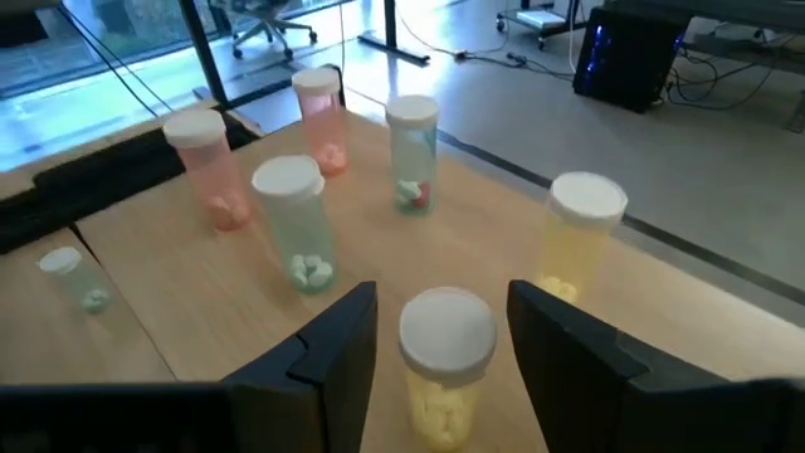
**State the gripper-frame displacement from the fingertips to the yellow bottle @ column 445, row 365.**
2 mm left, 12 mm down and 14 mm back to reach the yellow bottle @ column 445, row 365.

